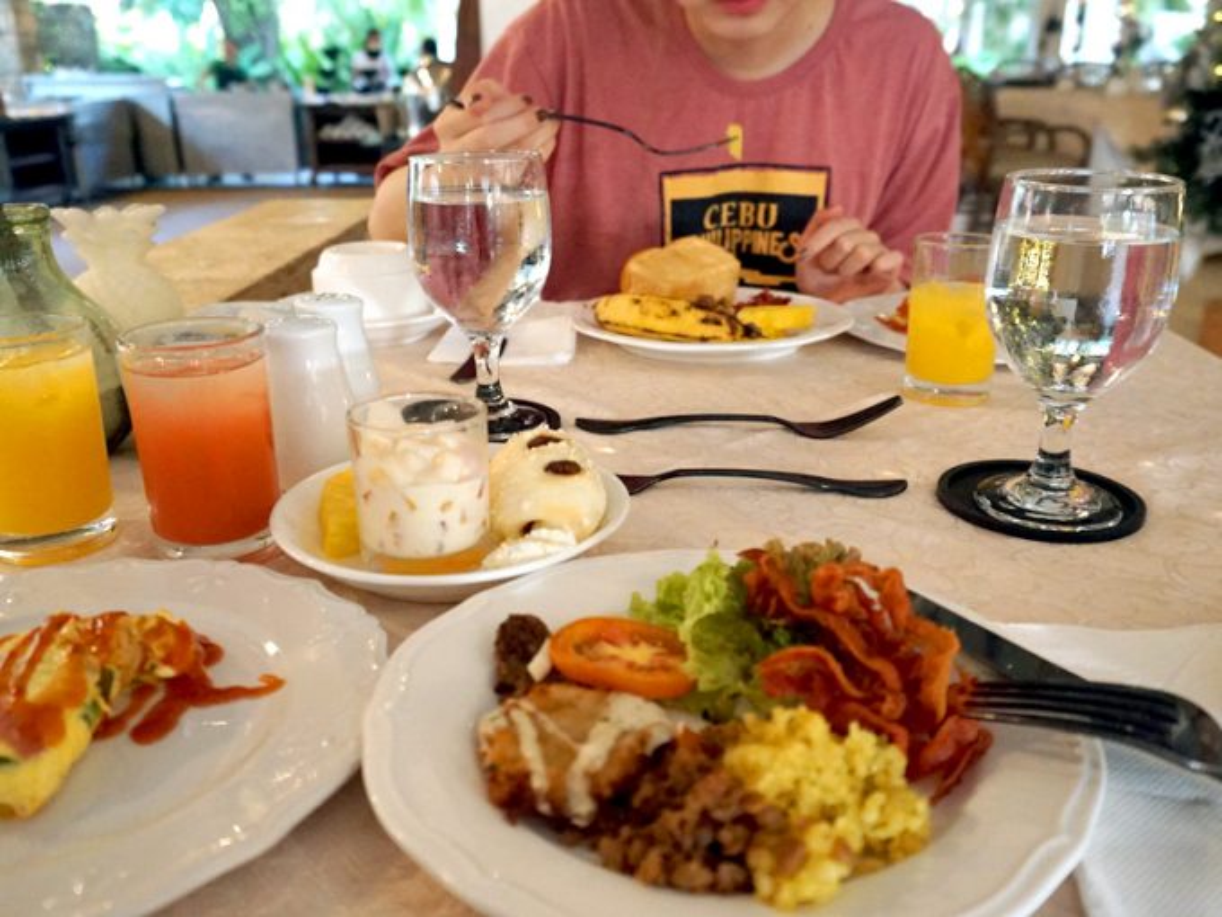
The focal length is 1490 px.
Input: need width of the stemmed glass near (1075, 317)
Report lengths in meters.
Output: 0.087
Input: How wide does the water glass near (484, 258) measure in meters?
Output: 0.079
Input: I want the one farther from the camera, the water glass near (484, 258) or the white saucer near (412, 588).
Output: water glass
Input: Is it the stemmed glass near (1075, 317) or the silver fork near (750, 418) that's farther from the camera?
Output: silver fork
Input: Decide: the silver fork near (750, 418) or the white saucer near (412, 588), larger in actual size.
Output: silver fork
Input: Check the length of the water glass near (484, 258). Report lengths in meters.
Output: 0.168
